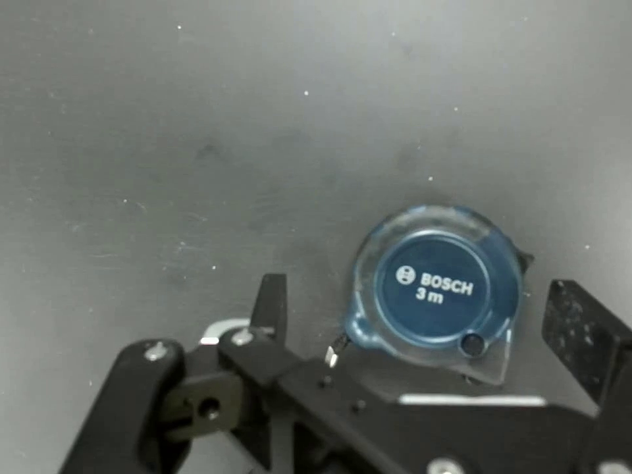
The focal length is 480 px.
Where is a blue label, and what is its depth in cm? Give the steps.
Location: (432, 274)
Opposite edges: (391, 324), (473, 252)
Span in the image = √((473 − 391)² + (324 − 252)²) = 109 px
Physical span ≈ 3.9 cm
Distance from the camera = focal length × physical span ÷ span in the image = 480 × 3.9 ÷ 109 = 17.2 cm
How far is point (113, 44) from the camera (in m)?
0.23
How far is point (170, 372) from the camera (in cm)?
10.1
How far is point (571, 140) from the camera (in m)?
0.19
